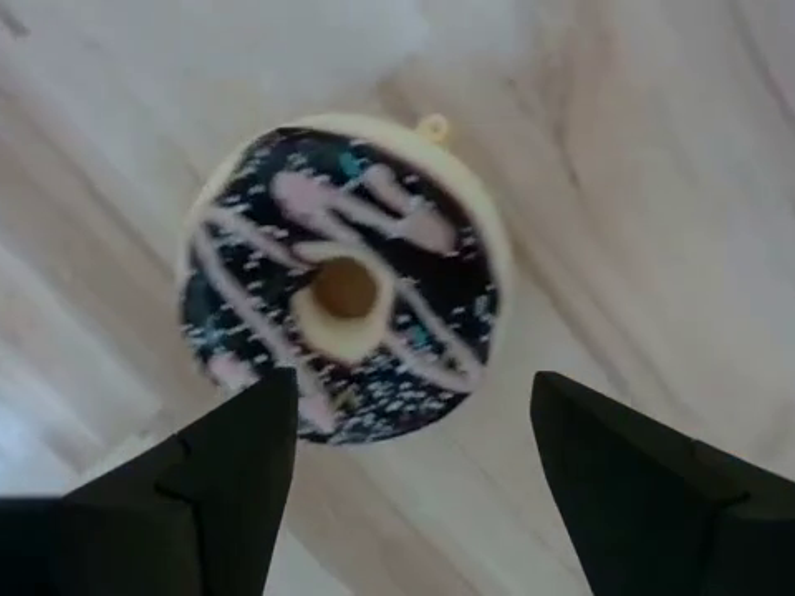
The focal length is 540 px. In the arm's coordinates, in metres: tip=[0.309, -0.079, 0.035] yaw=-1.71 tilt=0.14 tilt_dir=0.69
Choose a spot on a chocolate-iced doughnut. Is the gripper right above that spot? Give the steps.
Chocolate-iced doughnut: at (337, 302)
Spot straight below the gripper: (419, 360)
Gap right in the picture ≈ -0.020 m
Gap up in the picture ≈ 0.013 m
Picture right, in the arm's axes = (cos(yaw), sin(yaw)) = (cos(-1.71), sin(-1.71)) = (-0.139, -0.990)
Picture up, in the arm's axes = (-sin(yaw), cos(yaw)) = (0.990, -0.139)
Move = gap right × picture right + gap up × picture up = -0.020 × (-0.139, -0.990) + 0.013 × (0.990, -0.139) = (0.016, 0.018) m
Target = tip + move = (0.309, -0.079) + (0.016, 0.018) = (0.325, -0.061) m
Distance to move = √(0.016² + 0.018²) = 0.024 m
Lined up (within 0.02 m)? 0.024 ≥ 0.02, so no
